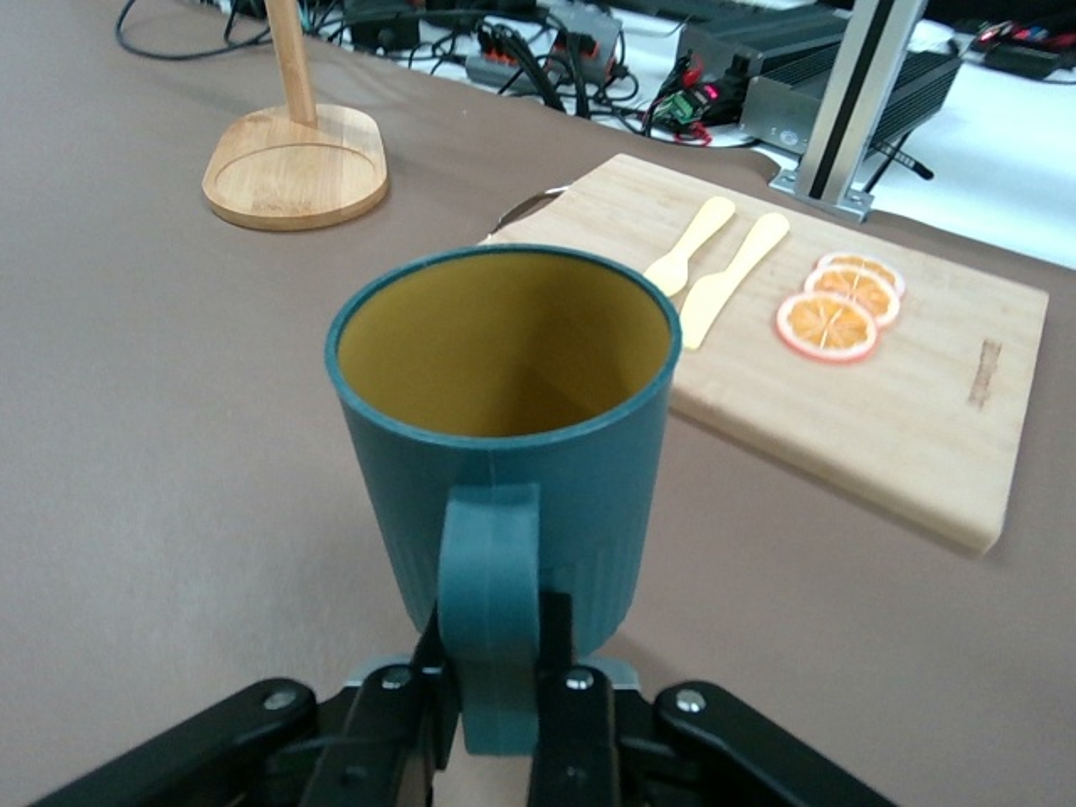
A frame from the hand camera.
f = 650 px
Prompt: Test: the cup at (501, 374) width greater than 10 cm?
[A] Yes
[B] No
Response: B

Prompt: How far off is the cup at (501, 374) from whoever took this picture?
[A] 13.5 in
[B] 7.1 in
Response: B

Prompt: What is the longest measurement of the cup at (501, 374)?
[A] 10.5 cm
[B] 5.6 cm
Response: A

